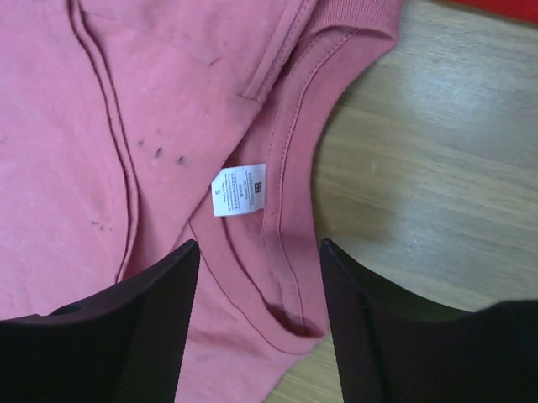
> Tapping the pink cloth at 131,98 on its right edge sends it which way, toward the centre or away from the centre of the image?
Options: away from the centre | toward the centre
away from the centre
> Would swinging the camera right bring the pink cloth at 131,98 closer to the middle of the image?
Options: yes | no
no
